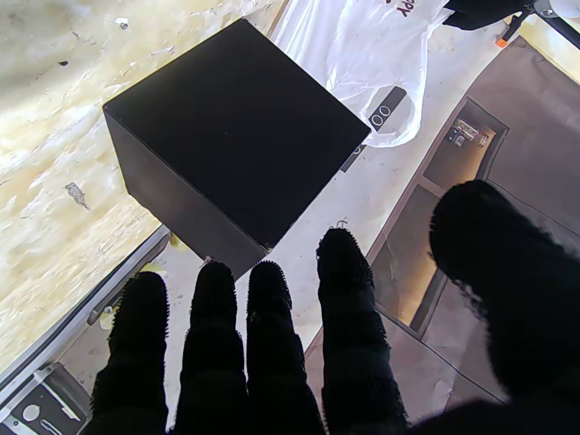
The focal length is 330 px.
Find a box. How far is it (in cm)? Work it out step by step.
Position in the image: (238, 133)
Opposite edges: (150, 74), (305, 210)
Apparent size = sqrt((305 - 150)^2 + (210 - 74)^2) = 206 px
Actual size: about 14.4 cm
Depth = focal length * actual size / apparent size = 330 * 14.4 / 206 = 23.1 cm
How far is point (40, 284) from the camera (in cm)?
33.1
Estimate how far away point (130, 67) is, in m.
0.213
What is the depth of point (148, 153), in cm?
22.1
